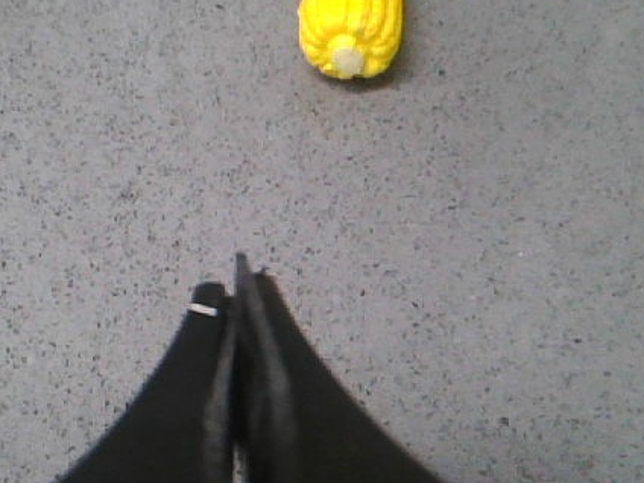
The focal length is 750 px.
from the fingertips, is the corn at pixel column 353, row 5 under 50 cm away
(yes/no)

yes

